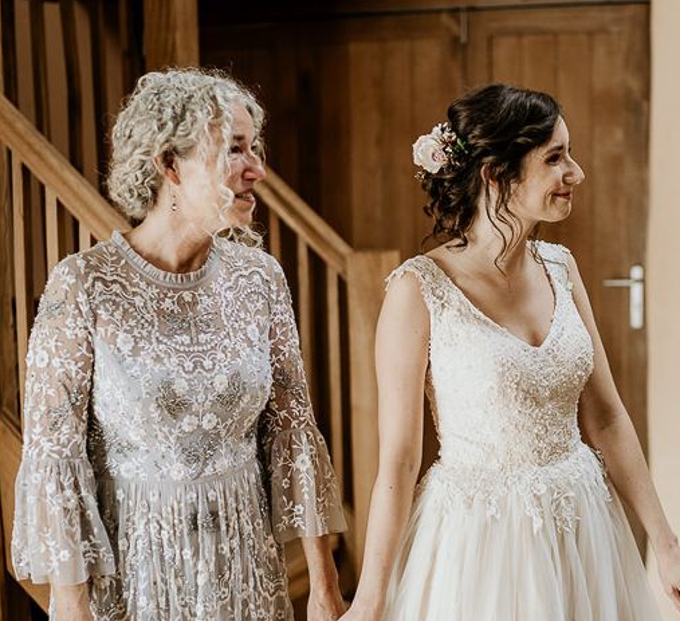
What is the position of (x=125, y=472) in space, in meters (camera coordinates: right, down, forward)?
(-0.35, 0.27, 1.98)

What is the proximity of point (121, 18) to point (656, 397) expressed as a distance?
2.28 m

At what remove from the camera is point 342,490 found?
4163mm

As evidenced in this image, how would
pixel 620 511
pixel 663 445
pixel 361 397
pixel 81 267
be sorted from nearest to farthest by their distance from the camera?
pixel 81 267
pixel 620 511
pixel 361 397
pixel 663 445

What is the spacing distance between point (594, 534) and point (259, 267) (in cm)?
77

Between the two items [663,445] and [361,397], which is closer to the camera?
[361,397]

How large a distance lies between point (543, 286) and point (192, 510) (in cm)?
82

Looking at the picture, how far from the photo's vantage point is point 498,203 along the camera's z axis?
2.20 metres

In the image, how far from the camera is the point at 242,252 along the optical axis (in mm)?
2149

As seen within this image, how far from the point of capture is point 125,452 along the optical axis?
197 cm

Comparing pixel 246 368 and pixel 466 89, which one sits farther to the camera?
pixel 466 89

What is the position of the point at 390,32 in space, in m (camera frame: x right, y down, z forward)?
(0.20, -1.06, 4.64)

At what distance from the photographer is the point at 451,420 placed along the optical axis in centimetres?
218

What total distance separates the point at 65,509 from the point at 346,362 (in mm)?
2788

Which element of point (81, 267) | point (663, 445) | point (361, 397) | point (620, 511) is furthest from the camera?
point (663, 445)

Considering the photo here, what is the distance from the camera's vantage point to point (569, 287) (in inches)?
93.3

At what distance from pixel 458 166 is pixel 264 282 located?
421 mm

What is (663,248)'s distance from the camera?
427cm

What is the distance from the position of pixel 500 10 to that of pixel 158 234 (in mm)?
2813

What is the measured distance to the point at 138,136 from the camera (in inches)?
78.4

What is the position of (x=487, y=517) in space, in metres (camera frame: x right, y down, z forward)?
(0.26, 0.37, 2.11)

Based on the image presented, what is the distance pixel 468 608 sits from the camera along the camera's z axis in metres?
2.06

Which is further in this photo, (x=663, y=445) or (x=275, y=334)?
(x=663, y=445)
